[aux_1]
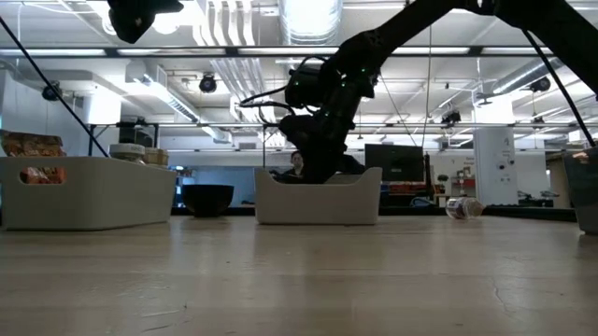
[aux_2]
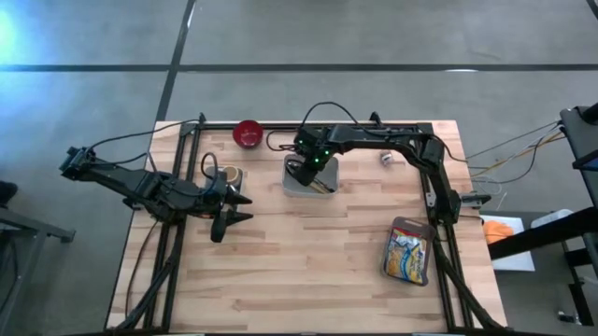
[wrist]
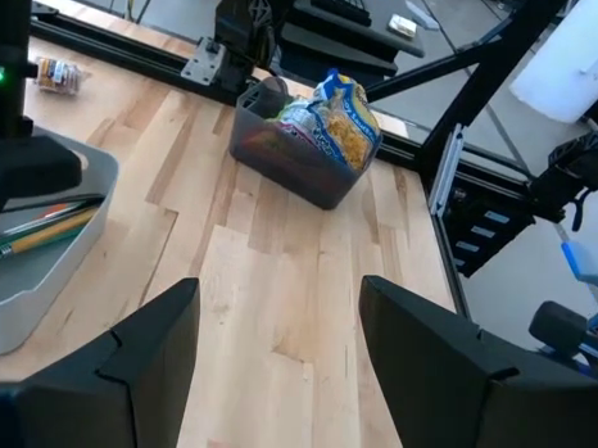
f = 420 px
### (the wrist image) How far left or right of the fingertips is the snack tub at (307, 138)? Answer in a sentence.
Seen from the wrist camera, the snack tub at (307, 138) is offset from the fingertips by 69mm right.

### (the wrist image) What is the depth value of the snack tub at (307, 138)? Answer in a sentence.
Looking through the camera, the snack tub at (307, 138) is about 531mm away.

